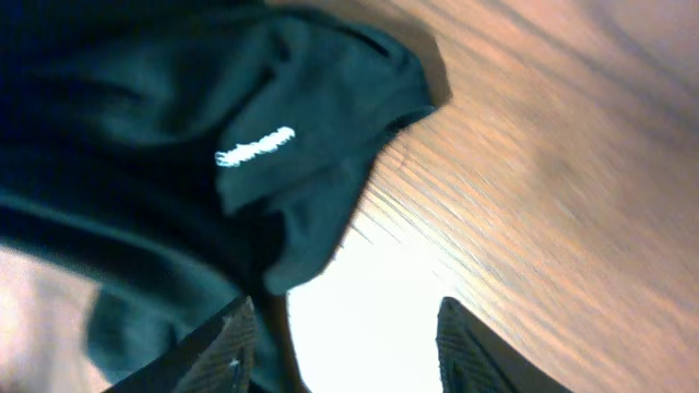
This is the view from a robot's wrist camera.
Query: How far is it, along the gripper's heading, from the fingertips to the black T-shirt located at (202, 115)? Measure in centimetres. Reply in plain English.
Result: To be level with the black T-shirt located at (202, 115), the gripper must still advance 18.9 cm.
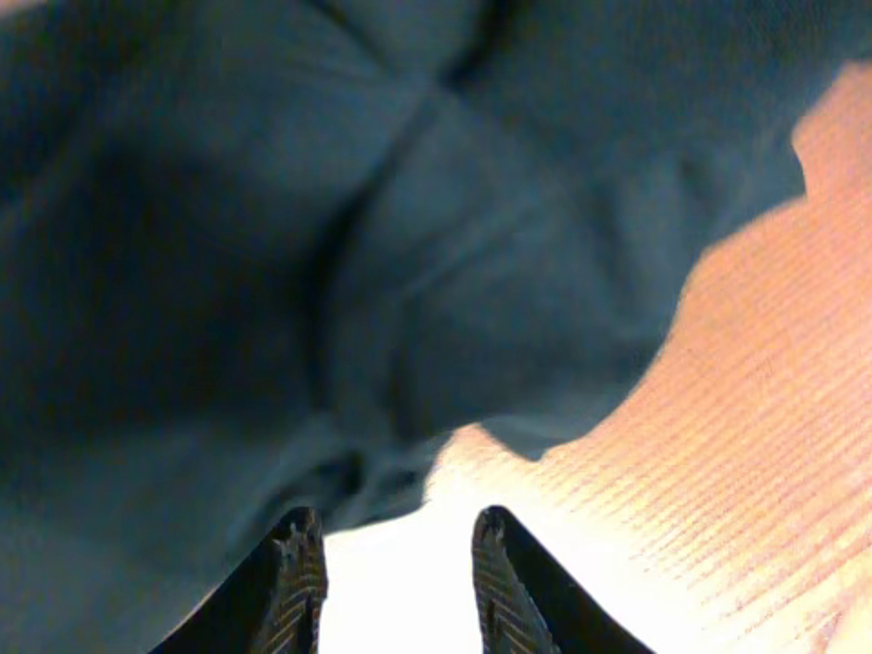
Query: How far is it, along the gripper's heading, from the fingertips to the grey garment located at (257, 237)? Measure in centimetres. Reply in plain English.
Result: To be level with the grey garment located at (257, 237), the gripper must still advance 12.5 cm.
